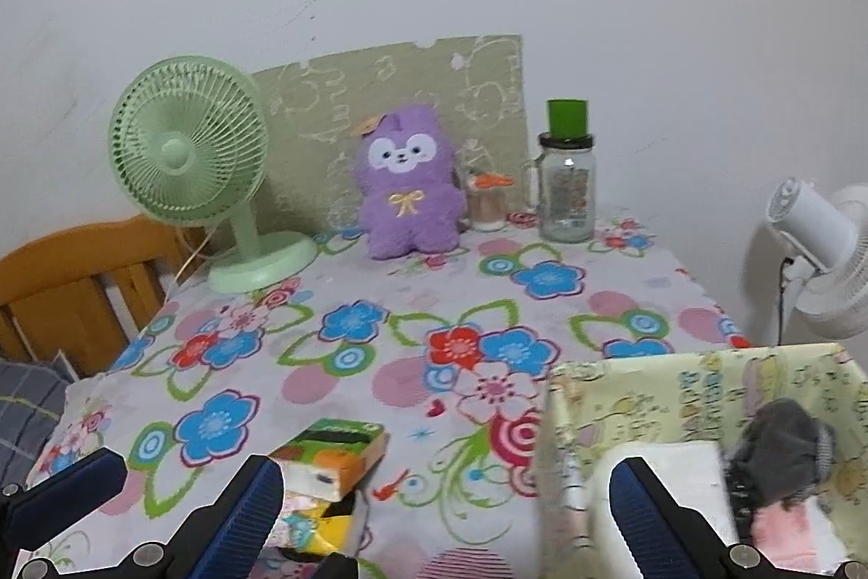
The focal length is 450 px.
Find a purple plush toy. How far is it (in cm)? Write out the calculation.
Position in the image: (414, 207)
Edge pixels: (359, 187), (452, 175)
Size in pixels = √((452 - 359)² + (187 - 175)²) = 94 px
Actual size ≈ 12.6 cm
Depth = focal length · actual size / size in pixels = 450 · 12.6 / 94 = 60.3 cm
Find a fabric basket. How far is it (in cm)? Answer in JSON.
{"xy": [693, 401], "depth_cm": 21.6}
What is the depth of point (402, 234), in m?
0.56
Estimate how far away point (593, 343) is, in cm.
38.9
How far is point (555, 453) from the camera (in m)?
0.18
